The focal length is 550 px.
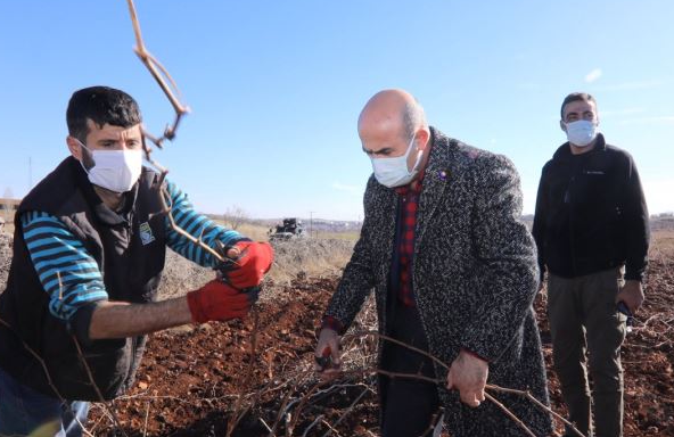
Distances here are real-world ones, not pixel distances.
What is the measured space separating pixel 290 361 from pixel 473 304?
332cm

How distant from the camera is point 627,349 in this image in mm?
5752

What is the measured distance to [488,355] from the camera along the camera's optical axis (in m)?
1.72

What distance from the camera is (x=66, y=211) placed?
152 centimetres

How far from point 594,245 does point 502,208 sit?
1.64 m

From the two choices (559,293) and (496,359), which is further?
(559,293)

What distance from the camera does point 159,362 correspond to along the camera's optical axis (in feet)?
16.4

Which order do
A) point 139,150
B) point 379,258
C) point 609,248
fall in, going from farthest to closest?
point 609,248 → point 379,258 → point 139,150

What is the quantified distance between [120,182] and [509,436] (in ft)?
4.98

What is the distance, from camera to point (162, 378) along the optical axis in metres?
4.53

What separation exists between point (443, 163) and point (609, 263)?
177 centimetres

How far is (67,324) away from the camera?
143 cm

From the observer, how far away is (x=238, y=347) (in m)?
5.51

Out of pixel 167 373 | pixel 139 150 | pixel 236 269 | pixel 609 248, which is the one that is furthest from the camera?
pixel 167 373

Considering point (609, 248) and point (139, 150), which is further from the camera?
point (609, 248)

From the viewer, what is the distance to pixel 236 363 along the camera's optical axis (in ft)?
16.3

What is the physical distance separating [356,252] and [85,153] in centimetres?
109

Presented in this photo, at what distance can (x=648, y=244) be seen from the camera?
3.21 meters

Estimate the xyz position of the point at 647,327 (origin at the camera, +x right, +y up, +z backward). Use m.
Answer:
(3.37, -1.19, -6.41)

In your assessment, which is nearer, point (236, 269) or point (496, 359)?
point (236, 269)

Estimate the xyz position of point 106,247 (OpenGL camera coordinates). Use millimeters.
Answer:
(-744, -94, -1709)

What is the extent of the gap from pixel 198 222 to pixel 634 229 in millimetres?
2401

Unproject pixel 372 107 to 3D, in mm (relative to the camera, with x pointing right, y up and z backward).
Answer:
(115, 372, -1876)
